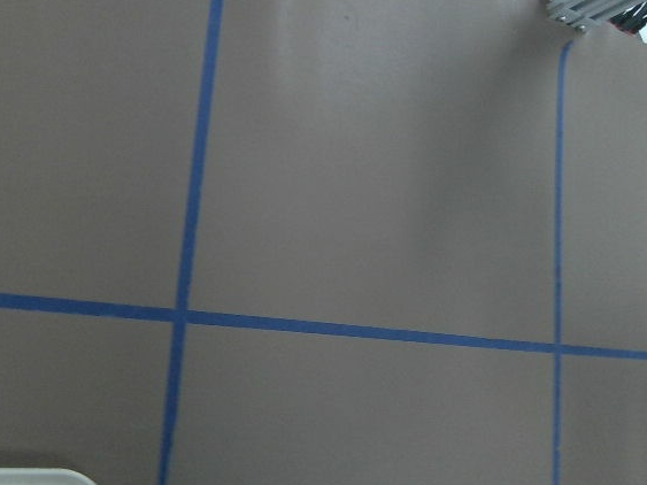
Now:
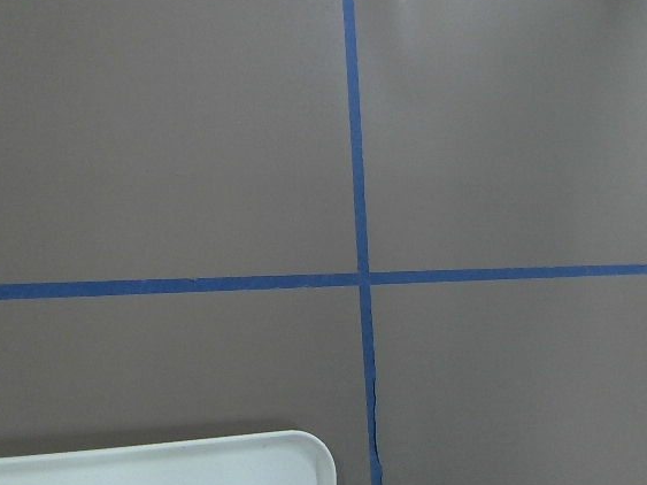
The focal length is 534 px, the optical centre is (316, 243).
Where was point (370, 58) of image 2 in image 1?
[229, 88]
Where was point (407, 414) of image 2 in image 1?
[203, 462]
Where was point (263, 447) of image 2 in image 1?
[27, 482]
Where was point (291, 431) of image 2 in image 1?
[61, 470]
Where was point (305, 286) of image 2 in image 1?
[110, 316]
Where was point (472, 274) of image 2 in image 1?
[303, 324]
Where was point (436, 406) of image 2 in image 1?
[237, 456]
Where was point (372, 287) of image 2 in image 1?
[188, 326]
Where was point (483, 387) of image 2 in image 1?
[294, 442]
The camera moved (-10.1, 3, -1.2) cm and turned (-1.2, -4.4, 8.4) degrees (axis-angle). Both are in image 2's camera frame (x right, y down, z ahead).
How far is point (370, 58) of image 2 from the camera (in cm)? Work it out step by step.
In image 1: (229, 88)
Lens distortion: small
Corrected for the turn = (229, 88) rotated by (1.2, 4.4, -8.4) degrees = (248, 89)
Shift in x = 248 − 370 = -122 px
Pixels from centre = 248 − 316 = -68 px
Depth = (focal length × move right − pixels from centre × move ahead) / shift = (534 × (-10.1) − (-68) × (-1.2)) / (-122) = (-5393.4 − 81.6) / (-122) = -5475 / (-122) = 44.9 cm
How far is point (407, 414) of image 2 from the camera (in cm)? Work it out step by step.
In image 1: (203, 462)
Lens distortion: small
Corrected for the turn = (203, 462) rotated by (1.2, 4.4, -8.4) degrees = (277, 458)
Shift in x = 277 − 407 = -130 px
Pixels from centre = 277 − 316 = -39 px
Depth = (focal length × move right − pixels from centre × move ahead) / shift = (534 × (-10.1) − (-39) × (-1.2)) / (-130) = (-5393.4 − 46.8) / (-130) = -5440.2 / (-130) = 41.8 cm
